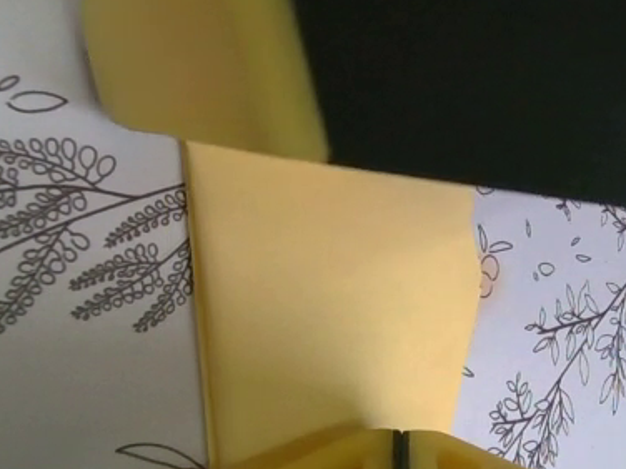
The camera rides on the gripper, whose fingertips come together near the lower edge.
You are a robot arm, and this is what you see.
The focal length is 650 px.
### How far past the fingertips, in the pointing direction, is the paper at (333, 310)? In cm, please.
0.8 cm

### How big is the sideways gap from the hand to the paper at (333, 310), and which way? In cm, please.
left: 0.9 cm

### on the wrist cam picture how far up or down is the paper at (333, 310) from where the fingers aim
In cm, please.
up: 2.1 cm

